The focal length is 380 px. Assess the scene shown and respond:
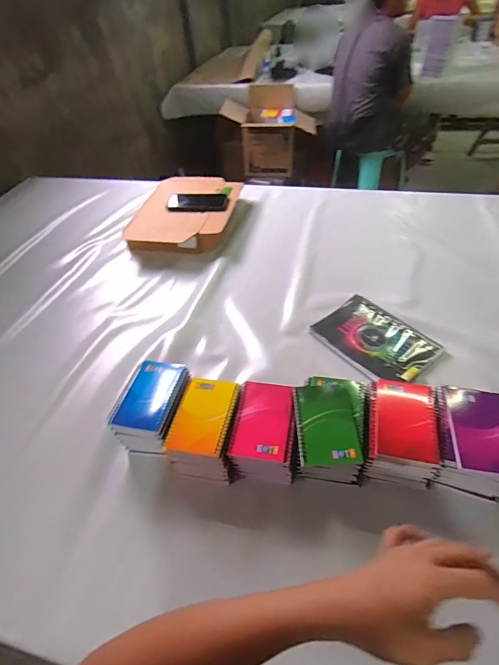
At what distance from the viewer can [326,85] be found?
2040 millimetres

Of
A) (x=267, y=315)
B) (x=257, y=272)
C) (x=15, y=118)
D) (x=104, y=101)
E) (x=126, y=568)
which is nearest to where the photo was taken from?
(x=126, y=568)

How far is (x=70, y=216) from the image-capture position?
3.846 feet

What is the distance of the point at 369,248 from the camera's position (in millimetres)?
975

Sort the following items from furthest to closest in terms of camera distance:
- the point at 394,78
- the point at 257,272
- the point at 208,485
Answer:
the point at 394,78
the point at 257,272
the point at 208,485

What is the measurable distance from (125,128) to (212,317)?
1.739 m

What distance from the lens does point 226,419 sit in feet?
1.882

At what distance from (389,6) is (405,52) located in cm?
20.3

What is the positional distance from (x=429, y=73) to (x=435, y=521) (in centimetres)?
223.3

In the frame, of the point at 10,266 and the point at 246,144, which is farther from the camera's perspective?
the point at 246,144

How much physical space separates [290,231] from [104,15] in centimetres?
159.7

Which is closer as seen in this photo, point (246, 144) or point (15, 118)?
point (15, 118)

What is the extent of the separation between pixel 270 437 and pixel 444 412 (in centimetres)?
25.7

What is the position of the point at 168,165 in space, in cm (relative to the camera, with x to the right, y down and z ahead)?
(-50.4, -104.3, 237.3)

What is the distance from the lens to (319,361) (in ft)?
2.448

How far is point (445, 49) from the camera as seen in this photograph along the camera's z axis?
1886 mm

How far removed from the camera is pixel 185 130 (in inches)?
93.17

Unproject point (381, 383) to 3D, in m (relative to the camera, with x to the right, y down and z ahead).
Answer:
(0.208, 0.080, 0.600)

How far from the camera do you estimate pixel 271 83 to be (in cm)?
207.2

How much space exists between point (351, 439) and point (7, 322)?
2.672ft

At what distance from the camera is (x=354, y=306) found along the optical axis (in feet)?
2.708

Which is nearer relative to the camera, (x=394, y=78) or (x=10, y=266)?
(x=10, y=266)

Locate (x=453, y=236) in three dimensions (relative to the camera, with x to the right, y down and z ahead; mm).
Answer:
(539, -253, 1004)
